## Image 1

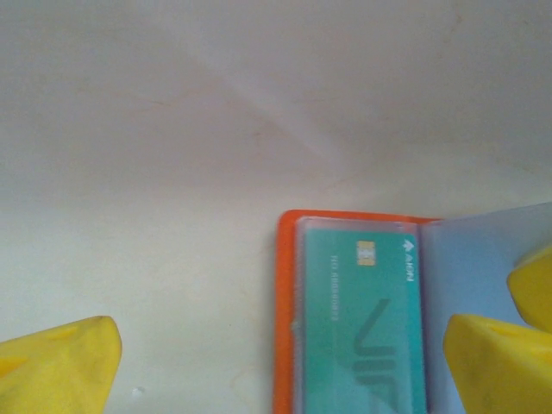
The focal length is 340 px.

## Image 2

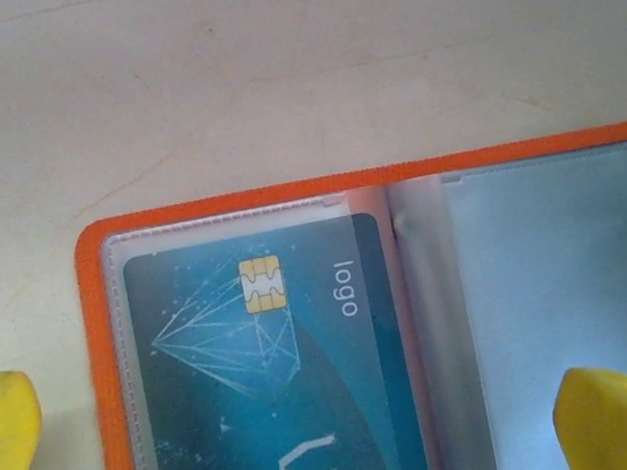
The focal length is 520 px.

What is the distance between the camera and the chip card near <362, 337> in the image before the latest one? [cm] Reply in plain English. The chip card near <362, 337> in the image before the latest one appears at a camera distance of 14.4 cm.
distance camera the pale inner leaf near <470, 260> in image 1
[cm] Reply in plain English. The distance between the lens and the pale inner leaf near <470, 260> in image 1 is 15.3 cm.
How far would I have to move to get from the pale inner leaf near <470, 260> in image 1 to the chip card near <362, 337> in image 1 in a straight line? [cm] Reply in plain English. The vector from the pale inner leaf near <470, 260> in image 1 to the chip card near <362, 337> in image 1 has a length of 6.1 cm.
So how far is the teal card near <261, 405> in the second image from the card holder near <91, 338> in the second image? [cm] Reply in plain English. The Euclidean distance from the teal card near <261, 405> in the second image to the card holder near <91, 338> in the second image measures 4.0 cm.
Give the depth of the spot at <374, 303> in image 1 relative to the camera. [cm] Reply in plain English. The estimated depth of the spot at <374, 303> in image 1 from the camera is 14.8 cm.
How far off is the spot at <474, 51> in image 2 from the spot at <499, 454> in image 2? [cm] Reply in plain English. Straight-line distance, the spot at <499, 454> in image 2 to the spot at <474, 51> in image 2: 9.6 cm.
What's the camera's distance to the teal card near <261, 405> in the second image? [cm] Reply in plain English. The z-distance from the camera to the teal card near <261, 405> in the second image is 11.5 cm.
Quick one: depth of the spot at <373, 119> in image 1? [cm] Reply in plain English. The camera is separated from the spot at <373, 119> in image 1 by 18.2 cm.
